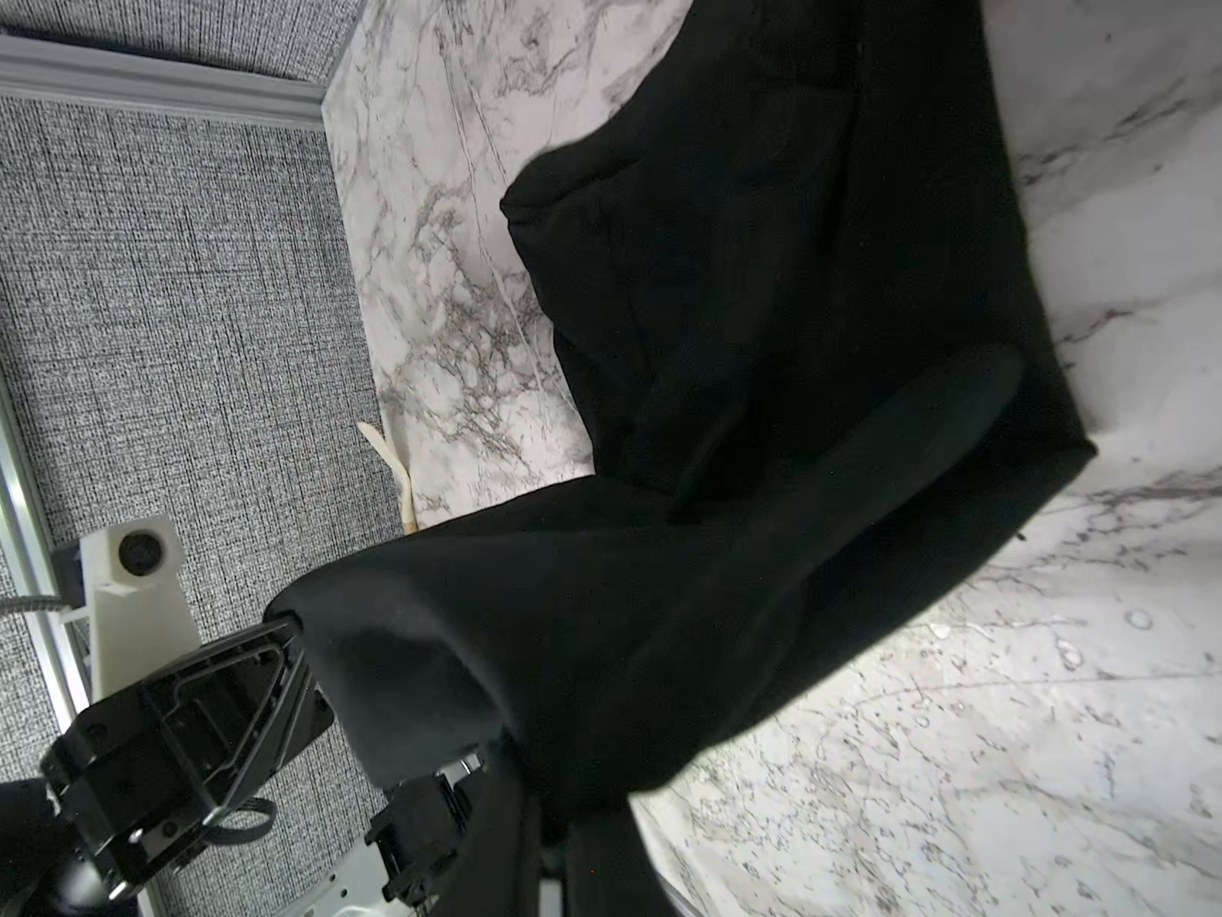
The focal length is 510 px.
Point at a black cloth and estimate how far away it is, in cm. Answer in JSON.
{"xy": [773, 243], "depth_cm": 19.9}
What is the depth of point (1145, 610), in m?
0.154
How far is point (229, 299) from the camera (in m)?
0.660
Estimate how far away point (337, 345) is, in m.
0.737
